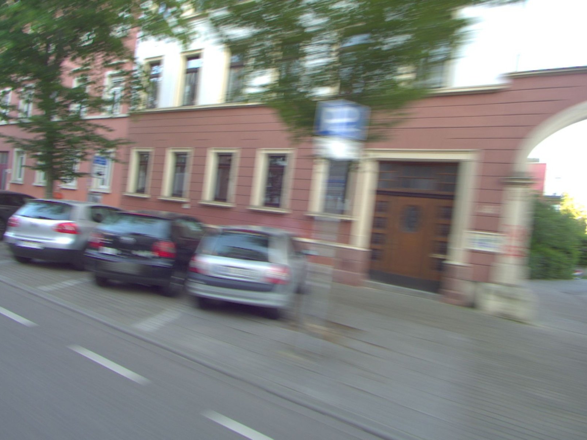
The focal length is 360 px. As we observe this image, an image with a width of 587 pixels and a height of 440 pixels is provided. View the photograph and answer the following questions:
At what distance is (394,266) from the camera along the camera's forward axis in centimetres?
998

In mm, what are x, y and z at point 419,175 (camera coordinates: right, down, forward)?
(3332, -1127, 9841)

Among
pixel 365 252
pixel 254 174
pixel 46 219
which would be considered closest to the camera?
pixel 46 219

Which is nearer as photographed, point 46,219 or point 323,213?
point 46,219

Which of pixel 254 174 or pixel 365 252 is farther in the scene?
pixel 254 174

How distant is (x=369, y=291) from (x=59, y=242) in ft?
24.2

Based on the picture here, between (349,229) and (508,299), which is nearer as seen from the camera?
(508,299)

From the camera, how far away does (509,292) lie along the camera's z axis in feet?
27.2

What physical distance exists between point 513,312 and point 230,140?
9531 millimetres

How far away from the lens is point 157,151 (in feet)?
47.1

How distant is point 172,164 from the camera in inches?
554

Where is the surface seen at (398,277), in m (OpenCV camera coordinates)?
(2.83, 1.49, 9.89)

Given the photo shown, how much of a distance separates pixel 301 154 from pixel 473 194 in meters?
4.88

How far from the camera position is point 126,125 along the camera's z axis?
1539 cm

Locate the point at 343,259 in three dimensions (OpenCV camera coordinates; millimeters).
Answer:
(1397, 1089, 10301)

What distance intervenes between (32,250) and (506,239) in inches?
407

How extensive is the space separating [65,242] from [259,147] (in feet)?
21.6

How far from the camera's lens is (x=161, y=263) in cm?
603

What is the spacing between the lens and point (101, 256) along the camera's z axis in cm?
606

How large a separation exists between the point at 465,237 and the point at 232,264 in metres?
6.23

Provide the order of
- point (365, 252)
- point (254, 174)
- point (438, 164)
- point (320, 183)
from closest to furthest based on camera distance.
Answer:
1. point (438, 164)
2. point (365, 252)
3. point (320, 183)
4. point (254, 174)

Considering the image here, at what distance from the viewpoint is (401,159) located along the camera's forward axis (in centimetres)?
988

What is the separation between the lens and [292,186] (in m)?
11.3
